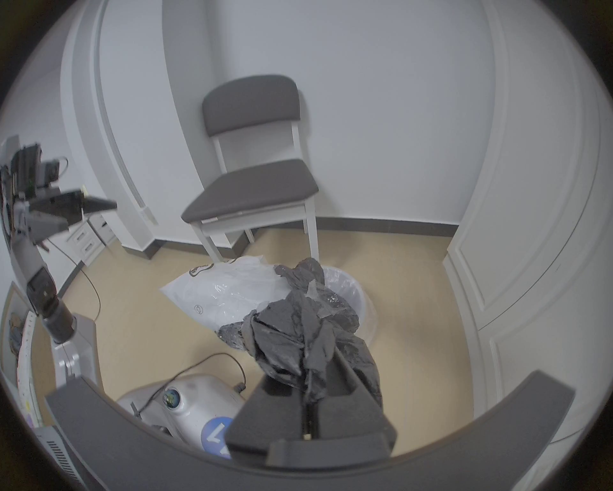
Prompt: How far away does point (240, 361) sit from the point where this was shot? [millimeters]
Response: Around 485 mm.

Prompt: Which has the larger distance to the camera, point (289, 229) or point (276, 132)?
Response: Point (289, 229) is further.

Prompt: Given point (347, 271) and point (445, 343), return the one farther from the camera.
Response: That's point (347, 271).

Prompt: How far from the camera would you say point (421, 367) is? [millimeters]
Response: The camera is 401 mm from point (421, 367).

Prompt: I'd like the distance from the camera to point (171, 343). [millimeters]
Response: The depth is 522 mm.

